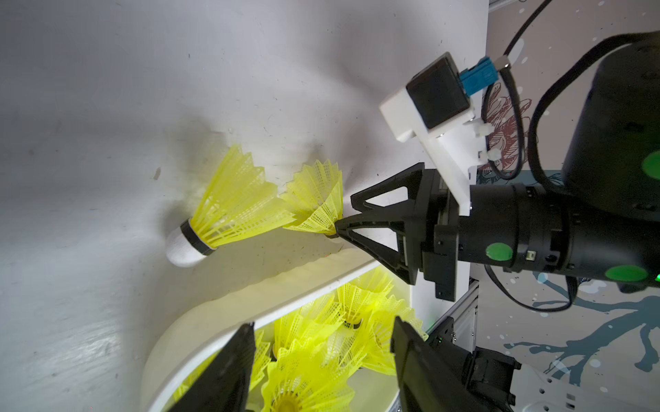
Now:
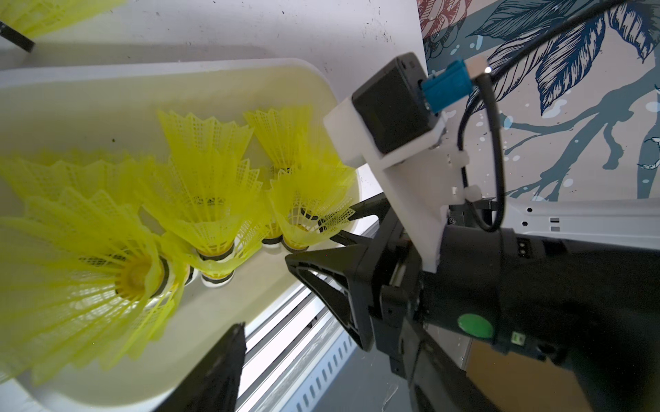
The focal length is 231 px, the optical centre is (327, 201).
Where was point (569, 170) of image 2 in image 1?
[598, 351]
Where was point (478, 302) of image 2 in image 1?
moved
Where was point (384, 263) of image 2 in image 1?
moved
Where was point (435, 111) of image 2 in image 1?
moved
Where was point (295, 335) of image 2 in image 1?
out of view
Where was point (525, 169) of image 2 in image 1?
[551, 329]
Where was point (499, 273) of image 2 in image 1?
moved
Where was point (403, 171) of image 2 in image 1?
moved
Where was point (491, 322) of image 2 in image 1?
moved
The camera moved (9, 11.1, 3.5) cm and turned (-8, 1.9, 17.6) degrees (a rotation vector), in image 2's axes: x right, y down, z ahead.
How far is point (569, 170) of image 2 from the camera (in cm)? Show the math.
In image 1: (598, 351)
Lens distortion: small, but non-square pixels can throw off triangulation
Depth by eye ≈ 52.6 cm
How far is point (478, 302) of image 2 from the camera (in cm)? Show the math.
In image 1: it moved, so can't triangulate
Depth by eye ≈ 11.6 cm
